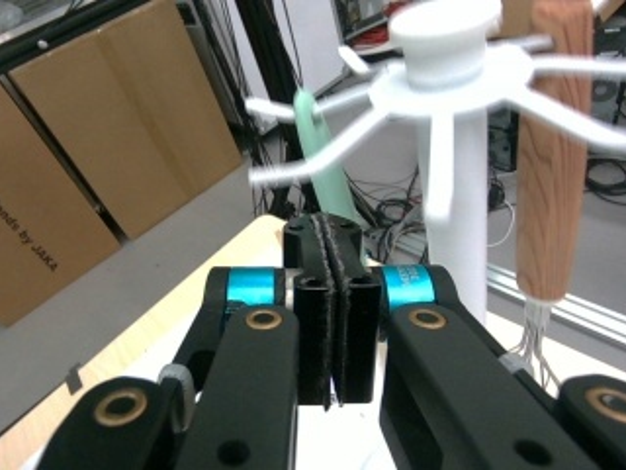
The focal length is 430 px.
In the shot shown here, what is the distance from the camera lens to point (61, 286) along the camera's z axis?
193.9 cm

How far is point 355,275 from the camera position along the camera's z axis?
0.277 ft

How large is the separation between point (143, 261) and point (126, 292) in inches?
7.56

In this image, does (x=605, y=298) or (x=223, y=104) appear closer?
(x=605, y=298)

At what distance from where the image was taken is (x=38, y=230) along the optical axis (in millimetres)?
1788

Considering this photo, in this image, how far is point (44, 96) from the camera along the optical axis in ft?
5.33

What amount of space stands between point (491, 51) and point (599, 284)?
1.37 metres

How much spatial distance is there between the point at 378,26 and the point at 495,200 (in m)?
1.81

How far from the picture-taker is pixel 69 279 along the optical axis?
1.95 metres

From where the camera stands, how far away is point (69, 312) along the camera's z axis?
1.82 metres

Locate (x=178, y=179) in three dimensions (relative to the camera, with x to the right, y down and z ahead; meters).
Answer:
(-0.696, -0.288, 2.139)

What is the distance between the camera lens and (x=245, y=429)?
1.88 inches

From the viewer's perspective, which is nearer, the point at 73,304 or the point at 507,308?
the point at 507,308

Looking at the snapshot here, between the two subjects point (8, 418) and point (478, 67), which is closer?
point (478, 67)

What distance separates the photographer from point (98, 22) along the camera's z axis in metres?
1.08

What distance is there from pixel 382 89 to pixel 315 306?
64 mm

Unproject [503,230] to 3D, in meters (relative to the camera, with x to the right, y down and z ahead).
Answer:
(0.638, -0.016, 1.496)
